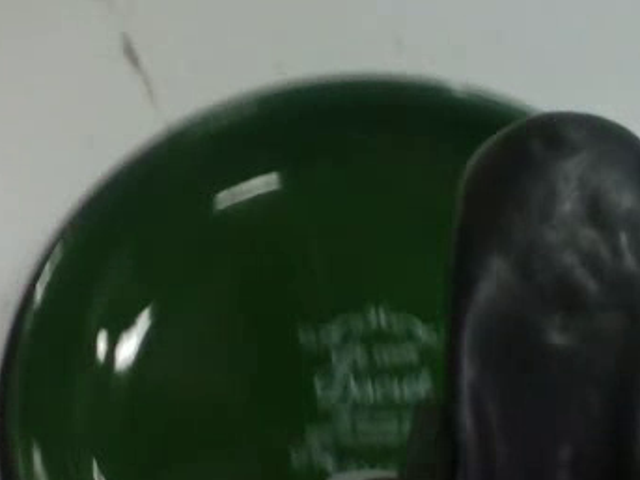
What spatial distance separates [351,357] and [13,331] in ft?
0.36

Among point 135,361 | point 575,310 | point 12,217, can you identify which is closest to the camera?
point 575,310

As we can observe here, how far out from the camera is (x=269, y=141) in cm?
40.8

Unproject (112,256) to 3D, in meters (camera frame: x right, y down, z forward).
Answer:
(-0.070, 0.006, 0.385)

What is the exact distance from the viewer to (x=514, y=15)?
1.526 feet

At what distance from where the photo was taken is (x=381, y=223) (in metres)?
0.40

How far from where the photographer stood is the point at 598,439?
154 millimetres

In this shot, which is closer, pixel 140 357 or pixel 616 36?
pixel 140 357

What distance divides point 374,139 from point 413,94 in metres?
0.02

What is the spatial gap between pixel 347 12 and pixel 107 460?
219mm

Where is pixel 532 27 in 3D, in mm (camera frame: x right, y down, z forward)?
(87, -87, 460)

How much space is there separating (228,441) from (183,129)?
0.11m

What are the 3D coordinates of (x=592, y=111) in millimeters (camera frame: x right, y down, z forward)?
(105, -50, 434)

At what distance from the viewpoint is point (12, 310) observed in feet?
1.33

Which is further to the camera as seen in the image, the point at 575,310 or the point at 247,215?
the point at 247,215

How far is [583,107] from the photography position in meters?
0.43

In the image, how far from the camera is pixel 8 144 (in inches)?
17.67

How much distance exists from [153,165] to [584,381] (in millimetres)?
264

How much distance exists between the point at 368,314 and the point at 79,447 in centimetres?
10.4

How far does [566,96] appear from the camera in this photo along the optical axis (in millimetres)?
439

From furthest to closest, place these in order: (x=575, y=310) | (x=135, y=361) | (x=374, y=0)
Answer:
(x=374, y=0), (x=135, y=361), (x=575, y=310)

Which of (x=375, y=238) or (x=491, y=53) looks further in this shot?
(x=491, y=53)

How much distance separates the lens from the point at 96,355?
1.217ft
